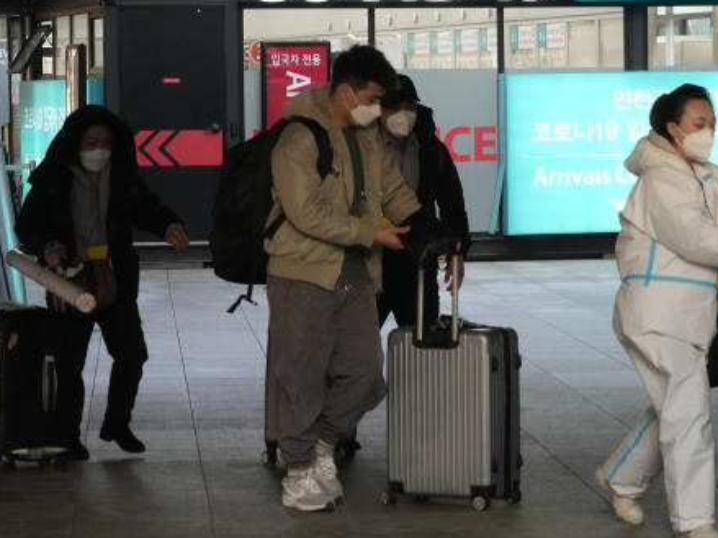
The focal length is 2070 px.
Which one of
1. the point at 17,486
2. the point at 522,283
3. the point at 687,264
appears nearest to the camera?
the point at 687,264

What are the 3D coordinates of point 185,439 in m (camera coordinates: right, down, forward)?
(-0.85, 0.84, 10.18)

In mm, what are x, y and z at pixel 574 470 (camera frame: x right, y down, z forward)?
(953, 889, 9240)

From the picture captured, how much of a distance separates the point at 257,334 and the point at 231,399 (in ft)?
12.0

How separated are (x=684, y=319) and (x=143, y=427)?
392cm

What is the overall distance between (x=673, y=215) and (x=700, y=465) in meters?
0.91

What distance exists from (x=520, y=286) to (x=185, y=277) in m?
3.53

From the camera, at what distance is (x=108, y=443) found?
33.1 ft

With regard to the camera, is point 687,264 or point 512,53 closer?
point 687,264

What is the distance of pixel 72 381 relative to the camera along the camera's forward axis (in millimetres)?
9286

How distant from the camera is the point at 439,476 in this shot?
826 cm

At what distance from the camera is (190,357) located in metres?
13.9

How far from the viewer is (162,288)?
19.4 meters

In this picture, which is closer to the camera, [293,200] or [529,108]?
[293,200]

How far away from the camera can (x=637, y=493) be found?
26.1 feet

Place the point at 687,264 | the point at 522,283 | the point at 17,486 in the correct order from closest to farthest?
the point at 687,264, the point at 17,486, the point at 522,283

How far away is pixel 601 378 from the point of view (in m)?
12.6

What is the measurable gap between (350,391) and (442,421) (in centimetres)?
40

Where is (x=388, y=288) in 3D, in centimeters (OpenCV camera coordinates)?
(14, 9, 989)

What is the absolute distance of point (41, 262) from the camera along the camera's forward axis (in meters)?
9.59

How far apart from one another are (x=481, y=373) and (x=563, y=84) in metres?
14.0

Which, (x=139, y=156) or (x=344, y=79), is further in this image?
(x=139, y=156)

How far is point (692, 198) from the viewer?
7355mm
